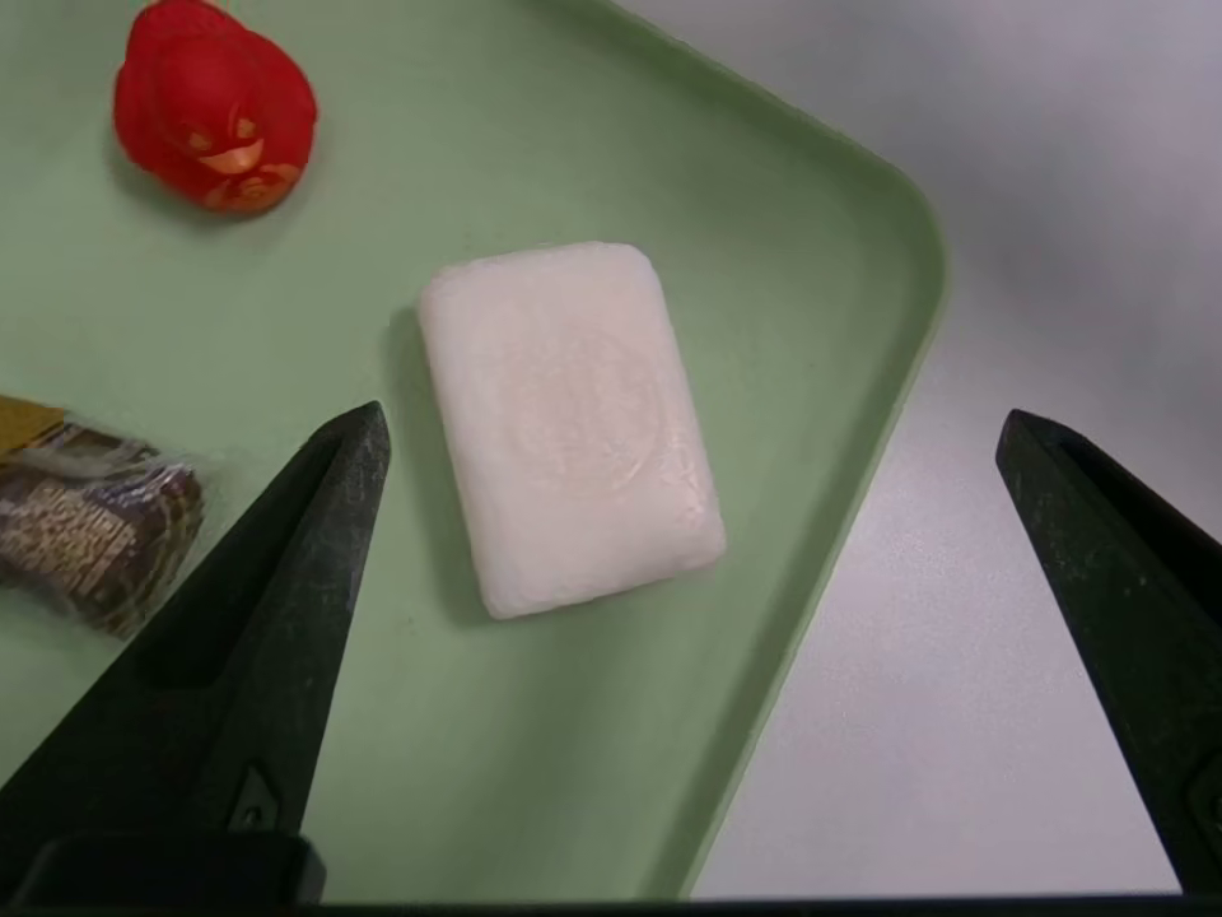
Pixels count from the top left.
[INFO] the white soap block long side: 8.3 cm
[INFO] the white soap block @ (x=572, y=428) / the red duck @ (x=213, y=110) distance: 10.5 cm
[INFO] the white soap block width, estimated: 5.8 cm
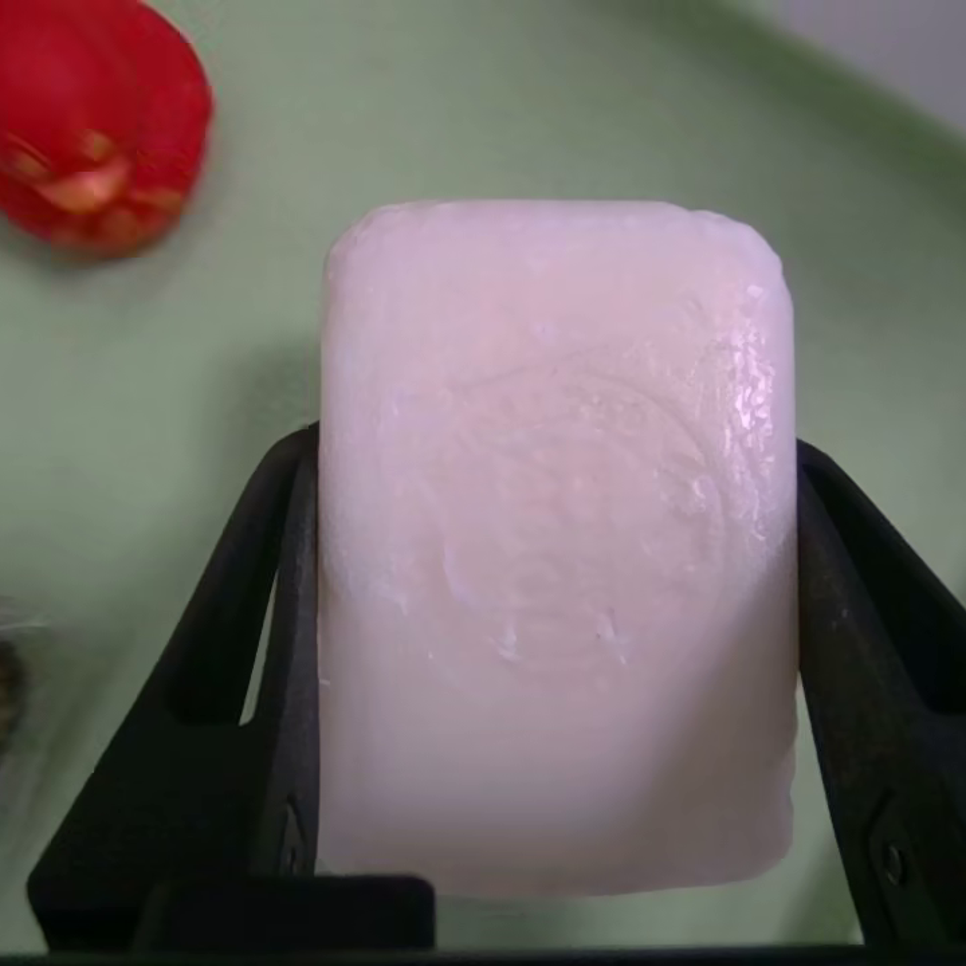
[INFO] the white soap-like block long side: 9.0 cm
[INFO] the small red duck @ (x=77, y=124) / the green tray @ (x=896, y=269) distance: 14.9 cm
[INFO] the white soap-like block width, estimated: 6.2 cm
